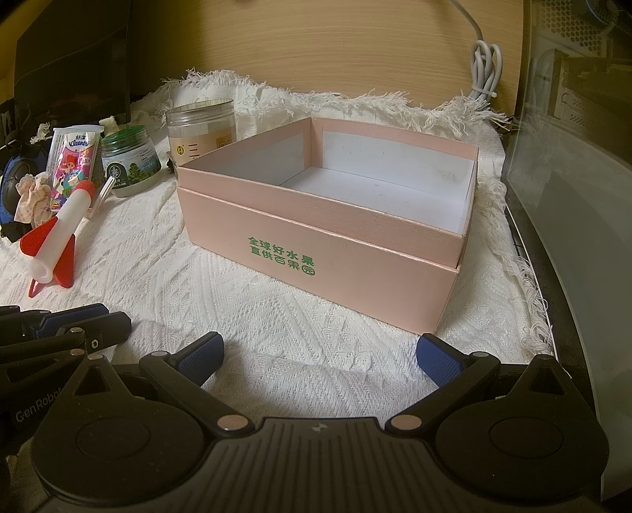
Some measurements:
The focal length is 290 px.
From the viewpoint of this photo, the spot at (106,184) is 293 millimeters away.
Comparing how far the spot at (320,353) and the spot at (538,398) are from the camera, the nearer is the spot at (538,398).
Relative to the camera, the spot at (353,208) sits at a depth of 145 millimeters.
